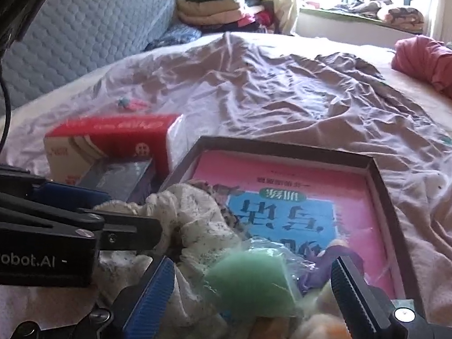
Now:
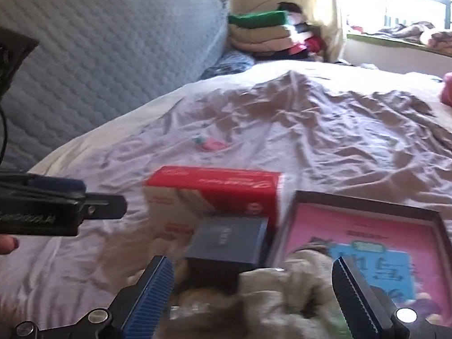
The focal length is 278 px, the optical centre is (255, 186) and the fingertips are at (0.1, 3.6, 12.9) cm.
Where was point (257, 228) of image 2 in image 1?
[139, 169]
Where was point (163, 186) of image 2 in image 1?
[59, 136]
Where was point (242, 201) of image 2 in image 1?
[131, 144]
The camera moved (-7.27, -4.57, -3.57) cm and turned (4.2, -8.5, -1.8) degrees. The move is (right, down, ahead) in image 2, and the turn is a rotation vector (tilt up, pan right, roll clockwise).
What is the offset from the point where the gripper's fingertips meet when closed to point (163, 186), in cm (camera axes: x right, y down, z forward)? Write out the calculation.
In image 1: (59, 136)
Lens distortion: too large to triangulate
Depth: about 33.7 cm
Right of the camera: about -11.6 cm
Down from the camera: about -0.1 cm
From the fingertips = (right, down, depth) - fingertips = (-11.6, -0.1, 33.7) - (0.1, 3.6, 12.9) = (-11.7, -3.7, 20.8) cm
Between the fingers? no
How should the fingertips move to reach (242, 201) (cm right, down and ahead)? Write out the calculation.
In image 1: (131, 144)
Lens distortion: too large to triangulate
Depth: about 32.1 cm
Right of the camera = (x - centre x) * depth / focal length = (242 - 255) * 32.1 / 278 = -1.5 cm
Down from the camera = (y - centre y) * depth / focal length = (201 - 186) * 32.1 / 278 = 1.7 cm
From the fingertips = (right, down, depth) - fingertips = (-1.5, 1.7, 32.1) - (0.1, 3.6, 12.9) = (-1.6, -1.9, 19.2) cm
Between the fingers? no
